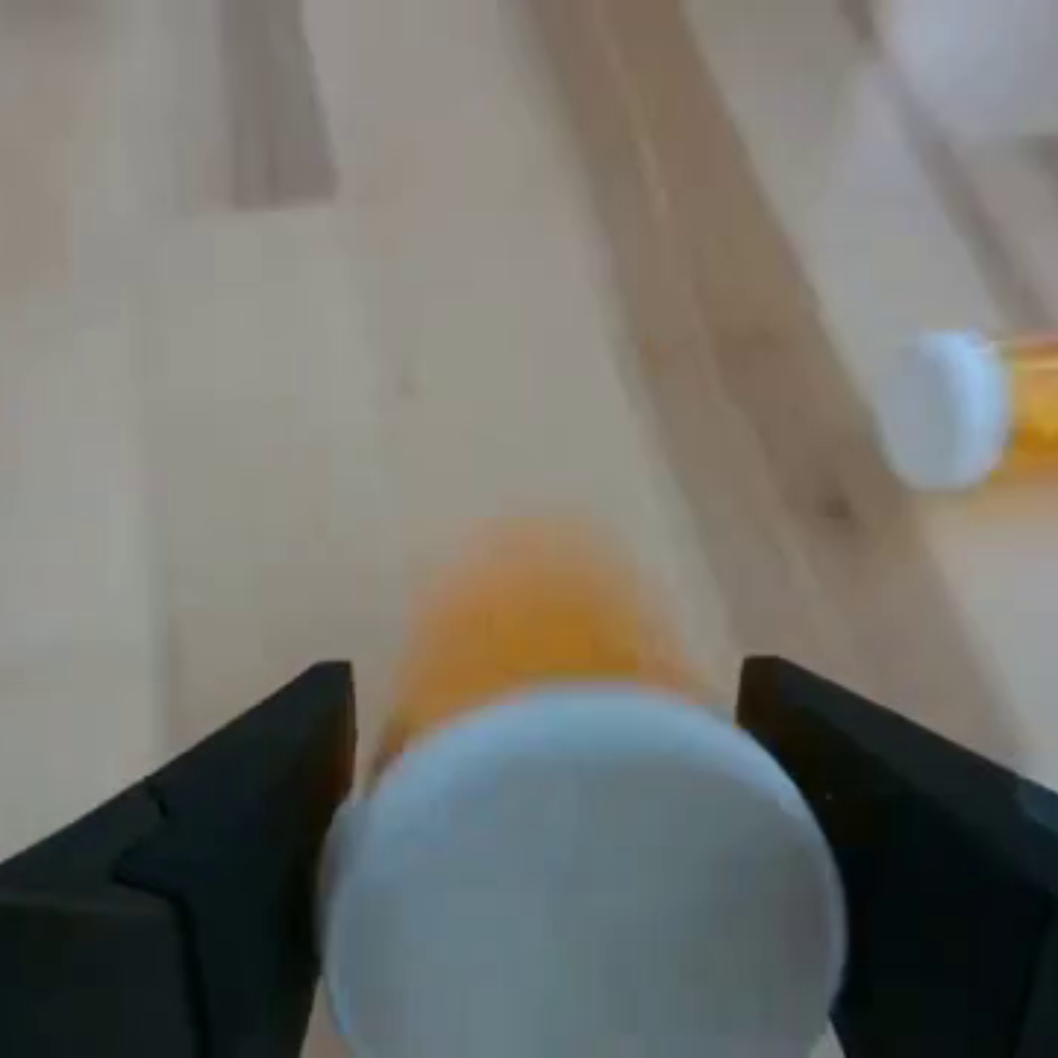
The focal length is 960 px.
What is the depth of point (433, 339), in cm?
17.9
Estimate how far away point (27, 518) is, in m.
0.163
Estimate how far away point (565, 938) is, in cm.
8.4
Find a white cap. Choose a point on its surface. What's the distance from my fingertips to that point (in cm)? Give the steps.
Where the fingertips would meet: at (547, 704), depth ≈ 11.0 cm
White cap: at (941, 401), depth ≈ 15.1 cm
Ahead = object depth − fingertip depth = 15.1 − 11.0 = 4.1 cm
Right of the fingertips ≈ 6.7 cm
Down from the fingertips ≈ -4.1 cm
Total distance = √(ahead² + right² + down²) = √(4.1² + 6.7² + (-4.1)²) = 8.9 cm
